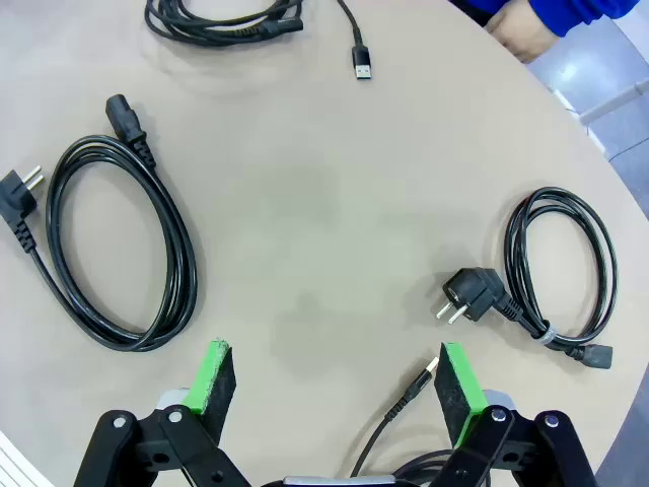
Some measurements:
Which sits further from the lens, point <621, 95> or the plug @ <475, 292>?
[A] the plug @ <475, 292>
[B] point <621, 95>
B
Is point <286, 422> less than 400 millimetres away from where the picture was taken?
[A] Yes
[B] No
A
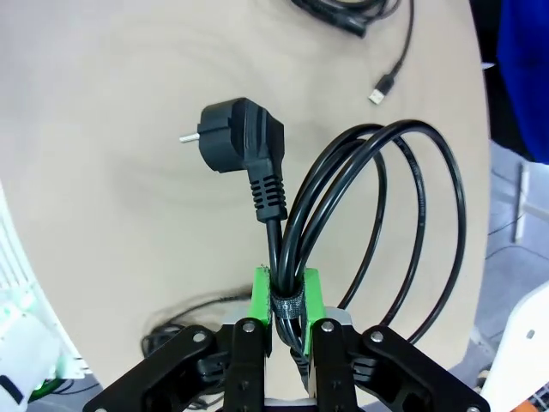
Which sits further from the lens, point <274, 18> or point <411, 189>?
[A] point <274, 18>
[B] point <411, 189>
B
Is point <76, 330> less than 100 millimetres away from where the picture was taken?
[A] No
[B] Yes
A
